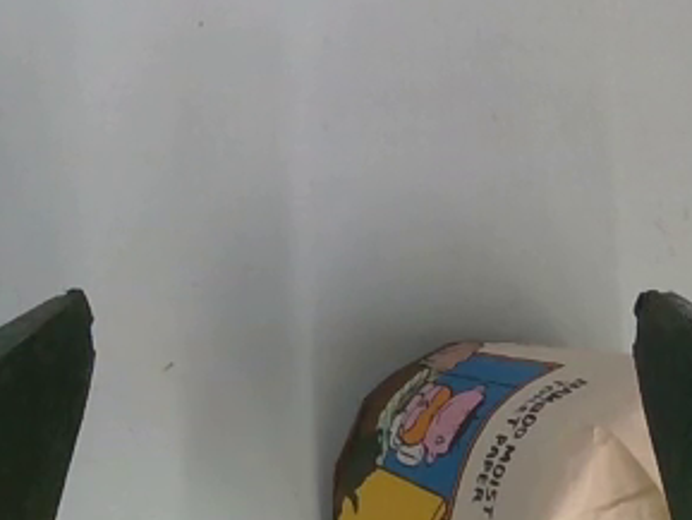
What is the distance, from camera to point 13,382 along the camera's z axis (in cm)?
11.9

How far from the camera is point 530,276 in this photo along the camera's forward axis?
33.0cm

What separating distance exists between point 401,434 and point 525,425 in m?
0.052

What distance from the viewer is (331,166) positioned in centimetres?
30.6

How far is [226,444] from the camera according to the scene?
0.952ft

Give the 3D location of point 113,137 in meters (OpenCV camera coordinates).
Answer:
(-0.070, -0.037, 0.282)

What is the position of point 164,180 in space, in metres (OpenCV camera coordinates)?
(-0.056, -0.024, 0.286)

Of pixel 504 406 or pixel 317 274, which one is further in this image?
pixel 317 274

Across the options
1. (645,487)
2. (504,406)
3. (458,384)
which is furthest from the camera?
(458,384)

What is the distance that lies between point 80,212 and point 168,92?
46mm

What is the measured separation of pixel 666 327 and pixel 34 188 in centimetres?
19.7

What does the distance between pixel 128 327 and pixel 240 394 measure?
4.0cm

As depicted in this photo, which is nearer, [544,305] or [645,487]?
[645,487]

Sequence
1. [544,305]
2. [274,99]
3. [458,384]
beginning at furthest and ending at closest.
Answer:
1. [544,305]
2. [274,99]
3. [458,384]

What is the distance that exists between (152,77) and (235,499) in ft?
0.431

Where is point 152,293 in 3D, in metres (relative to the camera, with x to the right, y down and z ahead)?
(-0.058, 0.010, 0.284)

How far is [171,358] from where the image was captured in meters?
0.285

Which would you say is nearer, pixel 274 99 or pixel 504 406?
pixel 504 406

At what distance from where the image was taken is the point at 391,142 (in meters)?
0.313

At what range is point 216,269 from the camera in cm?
29.1

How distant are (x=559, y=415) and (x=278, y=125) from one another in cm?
13.3

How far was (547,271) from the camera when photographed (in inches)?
13.10

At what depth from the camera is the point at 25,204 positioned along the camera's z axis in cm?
27.2
